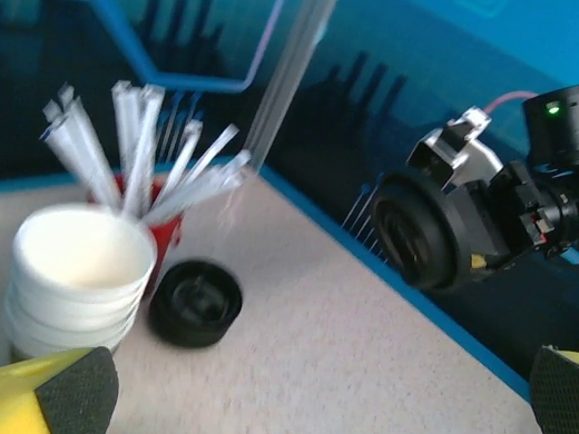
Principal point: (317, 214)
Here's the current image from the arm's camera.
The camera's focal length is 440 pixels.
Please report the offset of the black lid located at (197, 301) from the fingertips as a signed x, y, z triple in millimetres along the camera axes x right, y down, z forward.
-130, 59, 374

